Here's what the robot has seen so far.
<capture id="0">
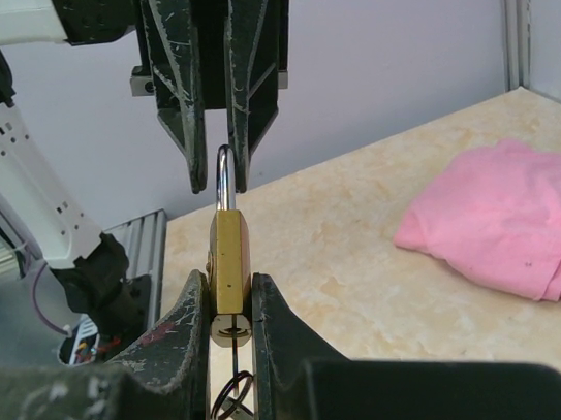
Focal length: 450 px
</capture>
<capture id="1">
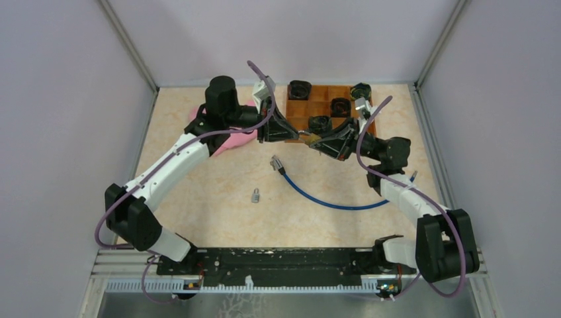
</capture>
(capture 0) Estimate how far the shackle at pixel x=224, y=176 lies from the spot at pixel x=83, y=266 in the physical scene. About 44.9 cm, straight-line.
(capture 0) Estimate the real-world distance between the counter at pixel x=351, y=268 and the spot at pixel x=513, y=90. About 51.4 cm.
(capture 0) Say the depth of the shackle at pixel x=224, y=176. Looks like 14.9 cm.
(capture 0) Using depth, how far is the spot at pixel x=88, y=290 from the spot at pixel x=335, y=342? Estimated: 31.2 cm.
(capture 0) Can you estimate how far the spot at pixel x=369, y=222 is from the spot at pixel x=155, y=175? roughly 43.4 cm
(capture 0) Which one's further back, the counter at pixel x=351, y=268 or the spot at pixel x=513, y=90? The spot at pixel x=513, y=90 sits farther back.
